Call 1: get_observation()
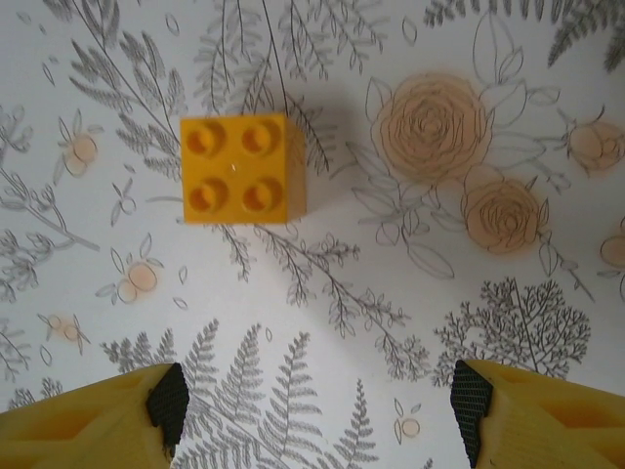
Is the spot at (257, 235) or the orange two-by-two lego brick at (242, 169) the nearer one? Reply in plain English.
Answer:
In the comparison between the spot at (257, 235) and the orange two-by-two lego brick at (242, 169), the closer to the camera is the orange two-by-two lego brick at (242, 169).
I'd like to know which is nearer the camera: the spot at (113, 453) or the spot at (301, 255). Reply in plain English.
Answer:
The spot at (113, 453) and the spot at (301, 255) differ in depth, and the closer of them is the spot at (113, 453).
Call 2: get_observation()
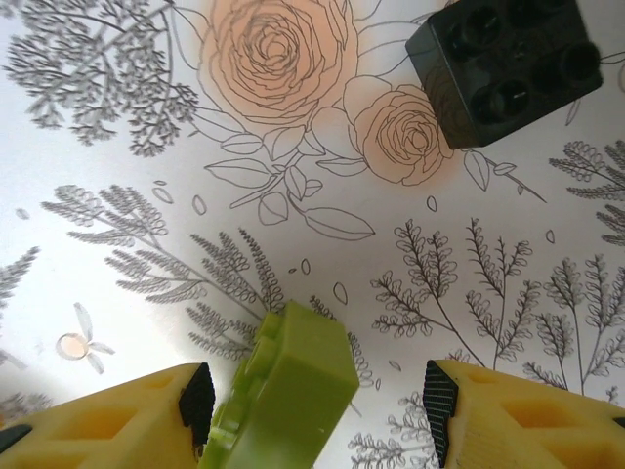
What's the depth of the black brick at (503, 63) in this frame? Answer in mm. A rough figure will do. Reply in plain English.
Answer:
The z-distance from the camera to the black brick at (503, 63) is 84 mm.
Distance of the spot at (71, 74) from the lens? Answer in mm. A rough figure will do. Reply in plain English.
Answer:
From the lens, the spot at (71, 74) is about 99 mm away.
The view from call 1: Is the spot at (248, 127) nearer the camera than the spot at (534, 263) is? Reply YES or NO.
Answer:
YES
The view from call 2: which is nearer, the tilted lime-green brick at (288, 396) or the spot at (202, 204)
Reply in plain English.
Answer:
For the tilted lime-green brick at (288, 396) versus the spot at (202, 204), closer to the camera is the tilted lime-green brick at (288, 396).
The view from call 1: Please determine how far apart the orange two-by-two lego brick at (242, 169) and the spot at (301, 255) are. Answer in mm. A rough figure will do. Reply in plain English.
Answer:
The real-world distance between the orange two-by-two lego brick at (242, 169) and the spot at (301, 255) is approximately 51 mm.
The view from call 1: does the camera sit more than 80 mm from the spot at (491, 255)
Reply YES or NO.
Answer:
YES
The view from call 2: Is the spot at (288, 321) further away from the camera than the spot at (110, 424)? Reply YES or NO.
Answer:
YES
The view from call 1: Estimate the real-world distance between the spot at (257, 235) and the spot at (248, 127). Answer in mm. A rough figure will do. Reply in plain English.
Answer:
The distance from the spot at (257, 235) to the spot at (248, 127) is 54 mm.
